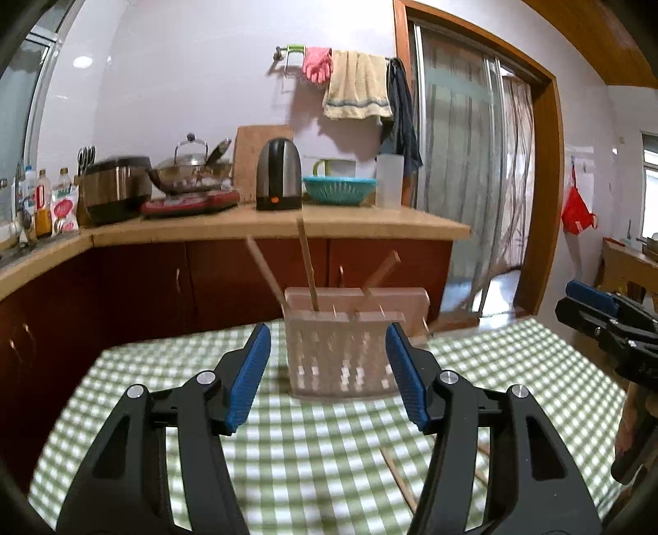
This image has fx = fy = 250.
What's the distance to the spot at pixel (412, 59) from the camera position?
102.4 centimetres.

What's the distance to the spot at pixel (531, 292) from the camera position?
164.5 centimetres.

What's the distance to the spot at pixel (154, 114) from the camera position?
86.4 centimetres.

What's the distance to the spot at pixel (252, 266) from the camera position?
61.4 centimetres.

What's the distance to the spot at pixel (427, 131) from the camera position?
133.7 centimetres.

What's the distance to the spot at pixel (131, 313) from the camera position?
60.4 centimetres.

